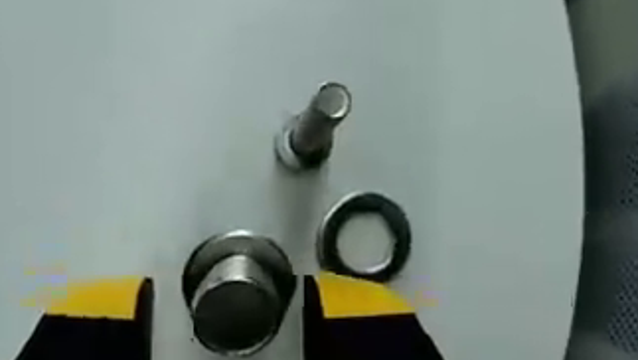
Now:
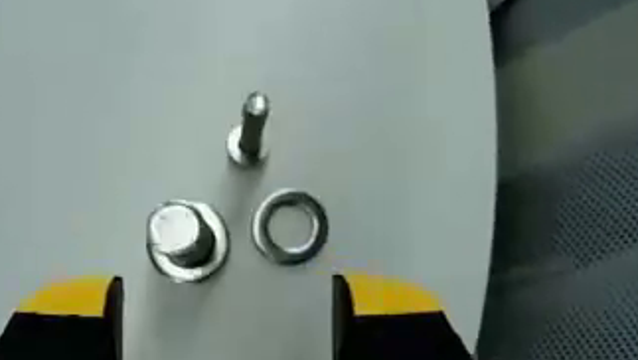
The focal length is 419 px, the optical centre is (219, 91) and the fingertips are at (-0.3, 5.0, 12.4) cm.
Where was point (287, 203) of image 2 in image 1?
[358, 210]
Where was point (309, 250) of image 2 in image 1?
[388, 267]
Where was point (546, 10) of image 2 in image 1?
out of view
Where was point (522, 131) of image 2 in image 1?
[597, 74]
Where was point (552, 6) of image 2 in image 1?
out of view
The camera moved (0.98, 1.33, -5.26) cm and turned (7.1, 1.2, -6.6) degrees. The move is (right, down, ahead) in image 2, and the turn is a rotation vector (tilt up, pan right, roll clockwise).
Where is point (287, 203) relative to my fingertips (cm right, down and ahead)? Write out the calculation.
Same point in image 1: (358, 210)
Lens distortion: small
Without the rotation = (358, 210) rotated by (-7.1, -1.2, 6.6) degrees = (336, 283)
Shift in y = 283 - 203 = 80 px
Pixels from centre = 283 - 91 = 192 px
Depth = (focal length * move down - pixels from centre * move ahead) / shift = (419 * 1.33 - 192 * (-5.26)) / 80 = (557.27 - (-1009.92)) / 80 = 1567.19 / 80 = 19.6 cm
Right of the camera ≈ 3.3 cm
Down from the camera ≈ 5.4 cm
Offset = (right, down, depth) - fingertips = (3.3, 5.4, 19.6) - (-0.3, 5.0, 12.4) = (3.6, 0.4, 7.2) cm
Between the fingers? no
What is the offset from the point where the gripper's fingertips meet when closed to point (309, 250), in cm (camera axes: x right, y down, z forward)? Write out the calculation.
Same point in image 1: (388, 267)
Lens distortion: too large to triangulate
Depth ≈ 18.5 cm
Right of the camera ≈ 4.2 cm
Down from the camera ≈ 7.5 cm
Offset = (right, down, depth) - fingertips = (4.2, 7.5, 18.5) - (-0.3, 5.0, 12.4) = (4.5, 2.5, 6.1) cm
Between the fingers? no
